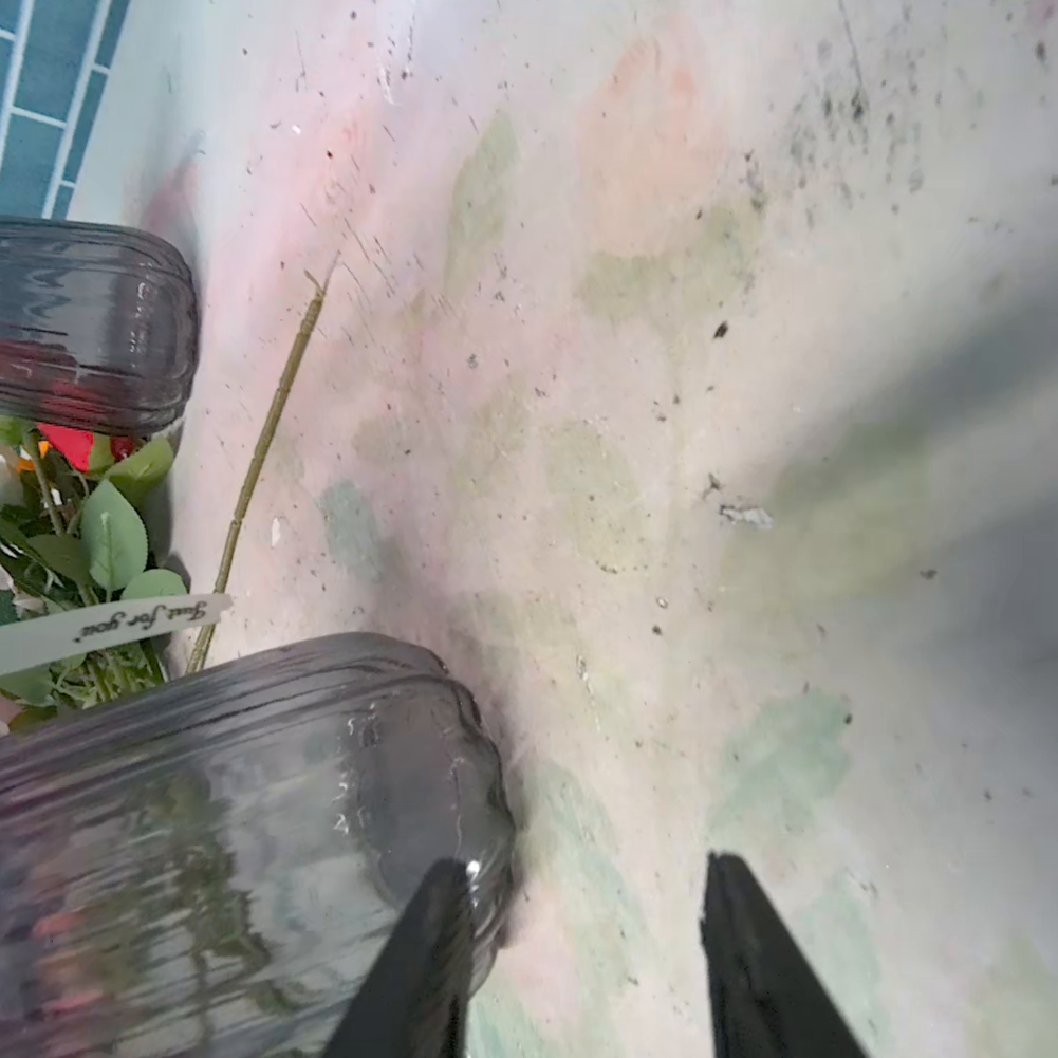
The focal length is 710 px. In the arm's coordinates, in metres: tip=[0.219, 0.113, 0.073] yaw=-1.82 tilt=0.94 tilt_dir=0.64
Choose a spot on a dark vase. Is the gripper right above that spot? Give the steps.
Dark vase: at (34, 317)
Going straight down, the gripper lands at: (807, 780)
Offset right in the picture: about -0.342 m
Offset up in the picture: about 0.141 m
Picture right, in the arm's axes = (cos(yaw), sin(yaw)) = (cos(-1.82), sin(-1.82)) = (-0.247, -0.969)
Picture up, in the arm's axes = (-sin(yaw), cos(yaw)) = (0.969, -0.247)
Move = offset right * picture right + offset up * picture up = -0.342 * (-0.247, -0.969) + 0.141 * (0.969, -0.247) = (0.221, 0.297) m
Target = tip + move = (0.219, 0.113) + (0.221, 0.297) = (0.440, 0.410) m
Length of the move = sqrt(0.221^2 + 0.297^2) = 0.370 m
Lined up (within 0.02 m)? 0.370 >= 0.02, so no
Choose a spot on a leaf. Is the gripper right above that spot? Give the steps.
Leaf: at (111, 529)
Going straight down, the gripper lands at: (807, 780)
Offset right in the picture: about -0.372 m
Offset up in the picture: about 0.048 m
Picture right, in the arm's axes = (cos(yaw), sin(yaw)) = (cos(-1.82), sin(-1.82)) = (-0.247, -0.969)
Picture up, in the arm's axes = (-sin(yaw), cos(yaw)) = (0.969, -0.247)
Move = offset right * picture right + offset up * picture up = -0.372 * (-0.247, -0.969) + 0.048 * (0.969, -0.247) = (0.138, 0.349) m
Target = tip + move = (0.219, 0.113) + (0.138, 0.349) = (0.357, 0.462) m
Length of the move = sqrt(0.138^2 + 0.349^2) = 0.375 m
Lined up (within 0.02 m)? 0.375 >= 0.02, so no
